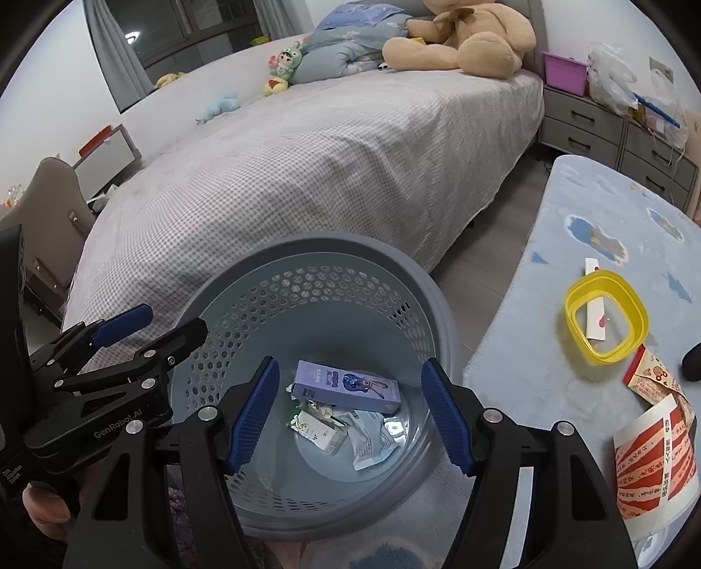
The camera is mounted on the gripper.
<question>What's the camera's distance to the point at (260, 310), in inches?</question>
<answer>Approx. 12.2 in.</answer>
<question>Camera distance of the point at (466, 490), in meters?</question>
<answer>Approx. 0.115 m.</answer>
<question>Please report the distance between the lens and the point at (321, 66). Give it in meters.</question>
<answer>Approx. 1.032 m.</answer>
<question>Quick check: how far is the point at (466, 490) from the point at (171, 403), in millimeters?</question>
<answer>Approx. 247 mm.</answer>
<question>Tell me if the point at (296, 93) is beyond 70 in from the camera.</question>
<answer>No.</answer>
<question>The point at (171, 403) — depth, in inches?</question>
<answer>Approx. 7.6 in.</answer>
